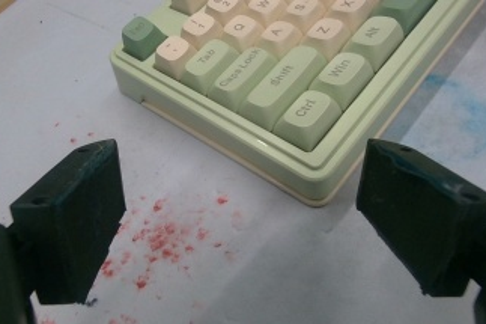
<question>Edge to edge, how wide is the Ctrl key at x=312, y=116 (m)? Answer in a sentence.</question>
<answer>Edge to edge, the Ctrl key at x=312, y=116 spans 0.022 metres.</answer>
